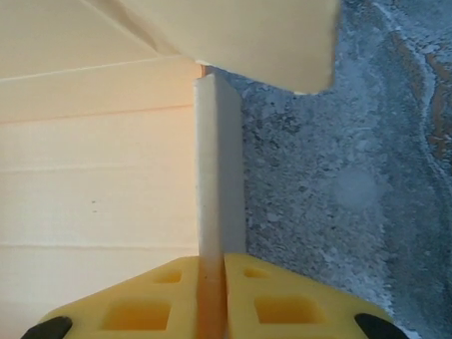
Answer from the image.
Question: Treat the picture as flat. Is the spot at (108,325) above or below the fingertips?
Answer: below

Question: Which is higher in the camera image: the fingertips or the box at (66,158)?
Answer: the box at (66,158)

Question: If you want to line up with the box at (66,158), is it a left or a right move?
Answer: left

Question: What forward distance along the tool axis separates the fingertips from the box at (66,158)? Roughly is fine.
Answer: about 5 centimeters

